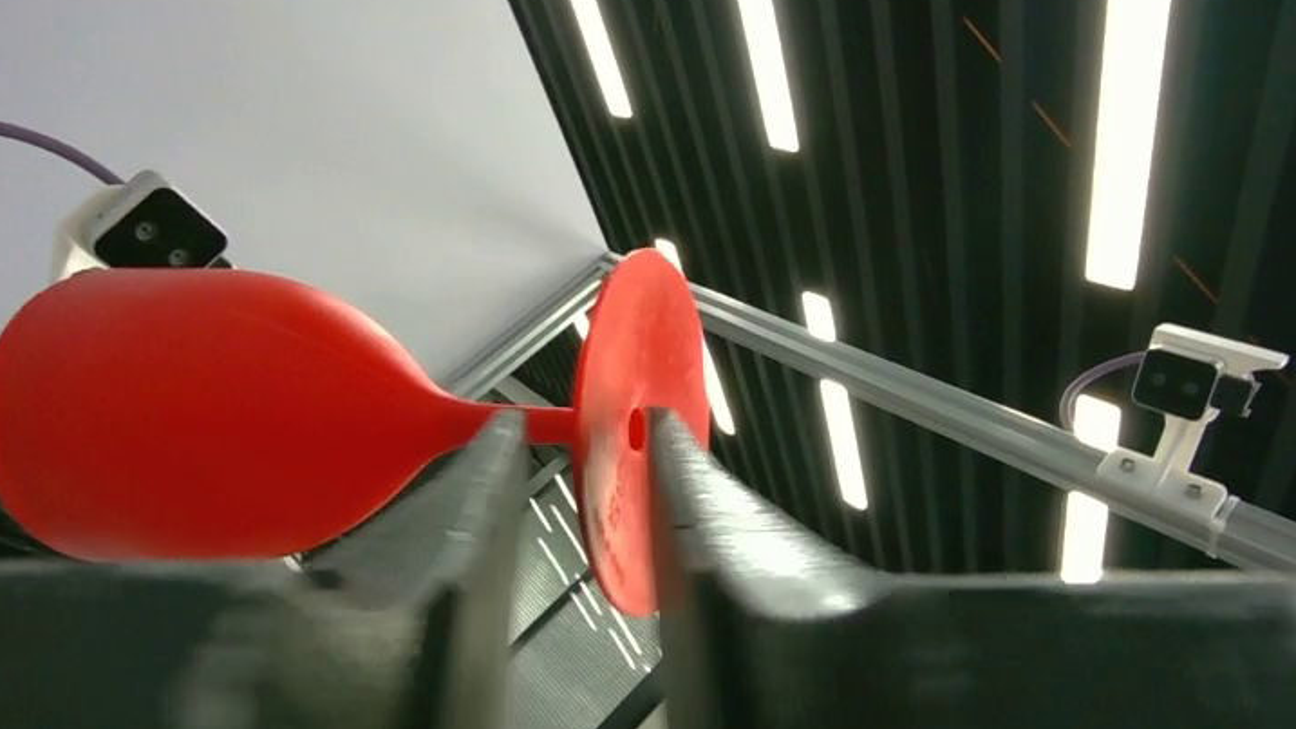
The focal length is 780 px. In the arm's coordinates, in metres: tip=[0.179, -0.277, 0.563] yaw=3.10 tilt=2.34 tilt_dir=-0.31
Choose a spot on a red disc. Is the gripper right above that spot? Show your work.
Red disc: at (642, 348)
Spot straight below the gripper: (589, 420)
Offset right in the picture ≈ -0.001 m
Offset up in the picture ≈ -0.008 m (as if seen from straight overhead; perspective puts the point's pixel above the landing spot)
Picture right, in the arm's axes = (cos(yaw), sin(yaw)) = (cos(3.10), sin(3.10)) = (-0.999, 0.042)
Picture up, in the arm's axes = (-sin(yaw), cos(yaw)) = (-0.042, -0.999)
Move = offset right · picture right + offset up · picture up = -0.001 · (-0.999, 0.042) + (-0.008) · (-0.042, -0.999) = (0.001, 0.008) m
Target = tip + move = (0.179, -0.277) + (0.001, 0.008) = (0.180, -0.269) m
Length of the move = √(0.001² + 0.008²) = 0.008 m
Lined up (within 0.02 m)? 0.008 < 0.02, so yes
